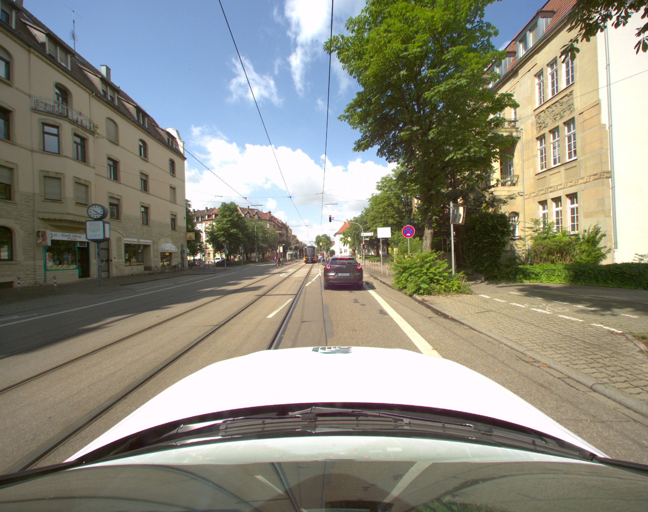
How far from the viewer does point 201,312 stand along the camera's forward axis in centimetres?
694

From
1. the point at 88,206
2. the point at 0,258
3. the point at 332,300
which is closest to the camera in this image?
the point at 332,300

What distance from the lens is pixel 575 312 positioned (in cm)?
551

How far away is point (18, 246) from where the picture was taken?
14.5 metres

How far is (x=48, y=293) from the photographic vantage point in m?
12.5

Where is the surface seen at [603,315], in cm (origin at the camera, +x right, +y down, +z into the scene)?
(587, 128, 518)

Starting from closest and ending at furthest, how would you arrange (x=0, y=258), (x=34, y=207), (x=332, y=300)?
(x=332, y=300)
(x=0, y=258)
(x=34, y=207)

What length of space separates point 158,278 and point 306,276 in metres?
13.4

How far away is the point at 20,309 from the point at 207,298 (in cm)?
702

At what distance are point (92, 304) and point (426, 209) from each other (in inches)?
552

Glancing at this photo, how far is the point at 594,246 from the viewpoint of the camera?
1216cm

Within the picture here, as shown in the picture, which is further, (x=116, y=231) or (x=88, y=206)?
(x=116, y=231)

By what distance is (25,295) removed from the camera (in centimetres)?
1184

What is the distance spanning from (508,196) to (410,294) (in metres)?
10.7

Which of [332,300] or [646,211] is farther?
[646,211]

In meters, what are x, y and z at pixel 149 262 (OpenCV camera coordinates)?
(-19.16, 0.85, 25.98)

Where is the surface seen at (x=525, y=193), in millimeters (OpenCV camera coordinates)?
(13220, -4053, 16242)

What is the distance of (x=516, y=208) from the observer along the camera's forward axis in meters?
16.3

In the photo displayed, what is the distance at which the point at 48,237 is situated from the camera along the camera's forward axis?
15483mm

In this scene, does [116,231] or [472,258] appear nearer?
[472,258]

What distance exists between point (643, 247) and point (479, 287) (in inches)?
393

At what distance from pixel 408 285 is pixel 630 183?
41.4 feet

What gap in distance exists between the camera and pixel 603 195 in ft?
39.1
